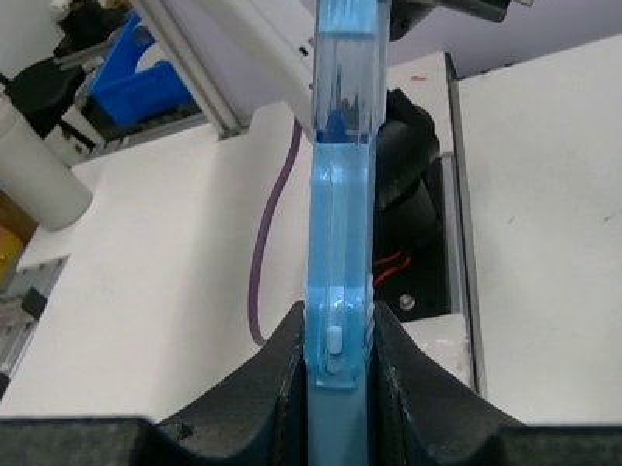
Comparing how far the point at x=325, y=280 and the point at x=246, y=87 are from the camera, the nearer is the point at x=325, y=280.
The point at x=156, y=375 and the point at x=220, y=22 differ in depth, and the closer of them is the point at x=220, y=22.
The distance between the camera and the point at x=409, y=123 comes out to 471 millimeters.
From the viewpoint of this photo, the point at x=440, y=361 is 470 millimeters away.
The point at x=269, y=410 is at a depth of 83 millimeters.
